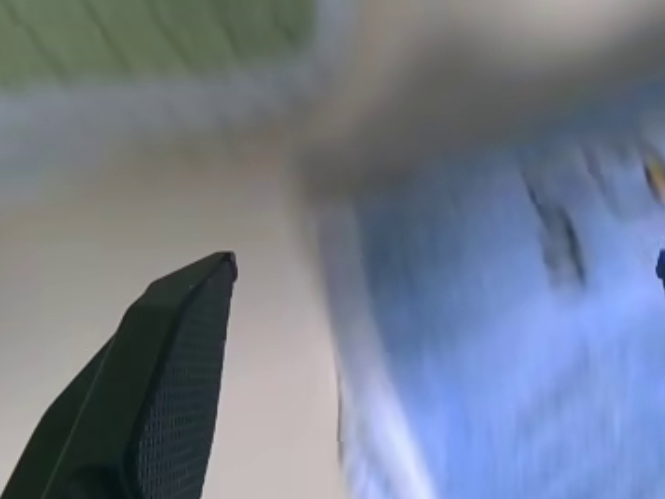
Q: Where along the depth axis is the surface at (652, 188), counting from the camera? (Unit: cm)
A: 17.5 cm.
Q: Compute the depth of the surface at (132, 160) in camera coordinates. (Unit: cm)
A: 18.1 cm.
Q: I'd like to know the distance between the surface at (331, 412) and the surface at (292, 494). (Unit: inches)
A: 1.0 in.
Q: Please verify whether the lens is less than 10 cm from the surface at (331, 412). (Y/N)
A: N.
